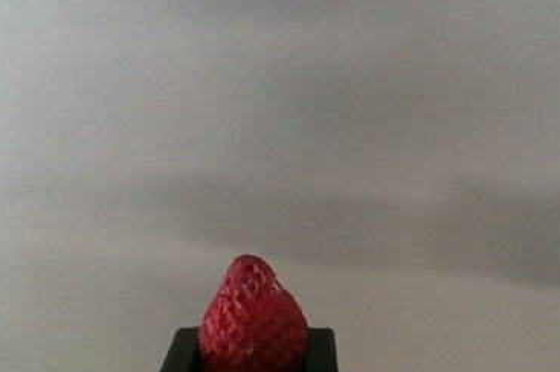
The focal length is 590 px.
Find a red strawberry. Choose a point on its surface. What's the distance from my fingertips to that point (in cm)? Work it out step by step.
Where the fingertips would meet: pixel (254, 360), depth: about 16.4 cm
Red strawberry: pixel (254, 333), depth: about 14.0 cm
Ahead = object depth - fingertip depth = 14.0 - 16.4 = -2.4 cm
Right of the fingertips: about 0.1 cm
Down from the fingertips: about -1.5 cm
Distance = sqrt(ahead^2 + right^2 + down^2) = sqrt((-2.4)^2 + 0.1^2 + (-1.5)^2) = 2.8 cm
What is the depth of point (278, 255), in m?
0.248
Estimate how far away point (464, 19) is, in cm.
18.6
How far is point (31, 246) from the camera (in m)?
0.305
